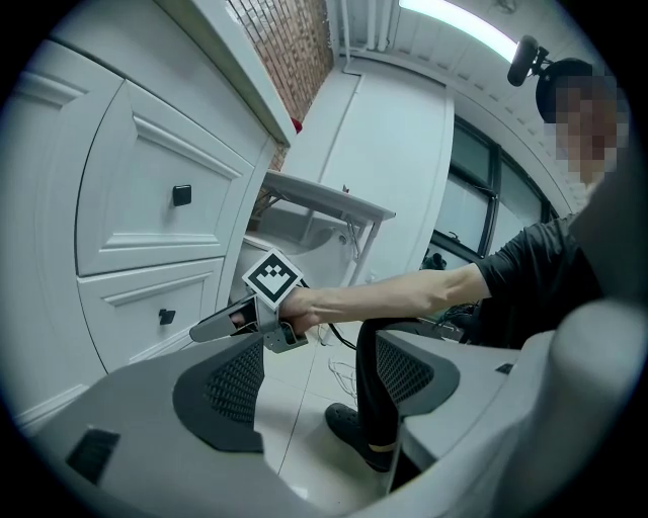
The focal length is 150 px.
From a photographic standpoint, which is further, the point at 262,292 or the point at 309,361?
the point at 309,361

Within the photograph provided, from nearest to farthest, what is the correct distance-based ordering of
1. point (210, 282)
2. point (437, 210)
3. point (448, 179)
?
1. point (210, 282)
2. point (437, 210)
3. point (448, 179)

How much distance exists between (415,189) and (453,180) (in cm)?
87.3

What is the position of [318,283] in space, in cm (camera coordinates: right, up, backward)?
(-2.6, -11.8, -70.9)

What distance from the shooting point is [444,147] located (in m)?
0.945

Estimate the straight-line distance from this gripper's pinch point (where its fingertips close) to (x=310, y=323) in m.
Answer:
0.137

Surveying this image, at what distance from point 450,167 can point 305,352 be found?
87.93 inches

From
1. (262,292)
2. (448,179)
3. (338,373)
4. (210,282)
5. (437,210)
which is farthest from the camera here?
(448,179)

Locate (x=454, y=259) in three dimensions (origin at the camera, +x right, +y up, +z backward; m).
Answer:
(1.486, -0.009, -1.438)

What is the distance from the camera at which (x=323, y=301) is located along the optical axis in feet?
0.783

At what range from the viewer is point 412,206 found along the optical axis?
1055 millimetres

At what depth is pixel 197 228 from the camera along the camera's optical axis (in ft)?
0.728

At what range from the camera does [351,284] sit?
28.36 inches

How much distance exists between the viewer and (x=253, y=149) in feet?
0.843

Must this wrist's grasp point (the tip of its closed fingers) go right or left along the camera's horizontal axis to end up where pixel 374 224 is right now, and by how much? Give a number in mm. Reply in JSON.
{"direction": "right", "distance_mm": 221}

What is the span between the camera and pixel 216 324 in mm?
175

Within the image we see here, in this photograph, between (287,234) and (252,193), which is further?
(287,234)

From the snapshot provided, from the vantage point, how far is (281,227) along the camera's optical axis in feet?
3.867

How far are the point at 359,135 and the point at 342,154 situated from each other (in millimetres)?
236

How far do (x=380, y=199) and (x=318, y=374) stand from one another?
3.835 feet

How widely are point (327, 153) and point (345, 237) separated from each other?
0.829 metres

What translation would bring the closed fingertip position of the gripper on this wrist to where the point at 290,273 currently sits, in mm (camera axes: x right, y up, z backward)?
(-57, 32, -108)

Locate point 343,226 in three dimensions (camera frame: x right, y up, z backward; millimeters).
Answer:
(146, 242, -1108)

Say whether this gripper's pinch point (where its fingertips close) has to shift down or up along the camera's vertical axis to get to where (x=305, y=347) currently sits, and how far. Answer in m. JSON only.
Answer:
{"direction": "down", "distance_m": 0.394}

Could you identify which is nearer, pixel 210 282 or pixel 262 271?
pixel 262 271

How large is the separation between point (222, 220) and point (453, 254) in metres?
2.031

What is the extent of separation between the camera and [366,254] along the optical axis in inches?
27.31
